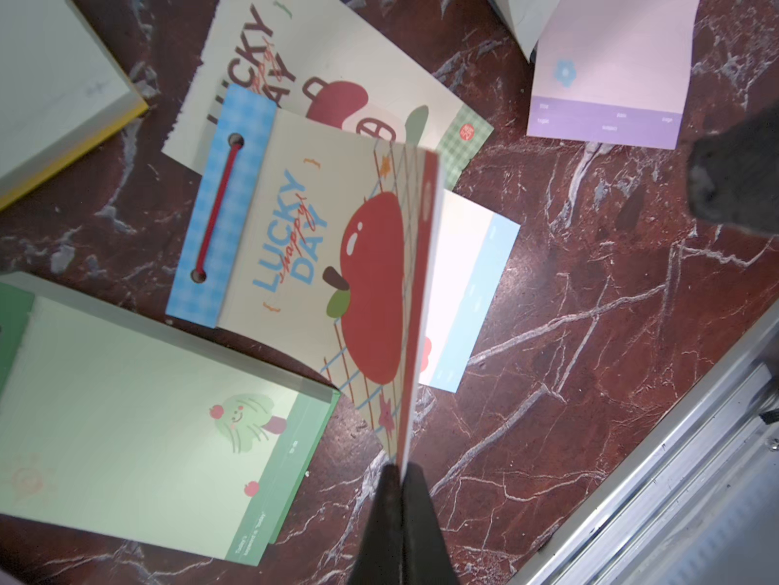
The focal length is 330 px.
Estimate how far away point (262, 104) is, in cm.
13.2
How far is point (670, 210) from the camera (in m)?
0.205
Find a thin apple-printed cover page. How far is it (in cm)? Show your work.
Pixel: (302, 51)
Edges: (192, 82), (458, 98)
Size in pixels = √((458 - 192)² + (98 - 82)²) = 266 px
True size ≈ 12.1 cm
Distance = focal length · true size / size in pixels = 330 · 12.1 / 266 = 15.0 cm
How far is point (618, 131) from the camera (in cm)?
17.4
